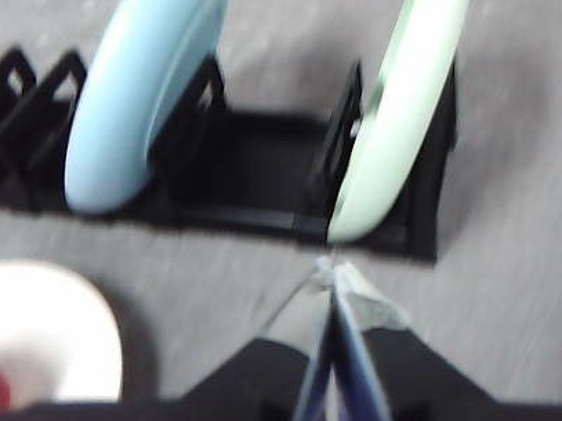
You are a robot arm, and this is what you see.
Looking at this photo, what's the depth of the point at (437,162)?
0.341 m

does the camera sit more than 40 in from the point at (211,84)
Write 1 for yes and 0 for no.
0

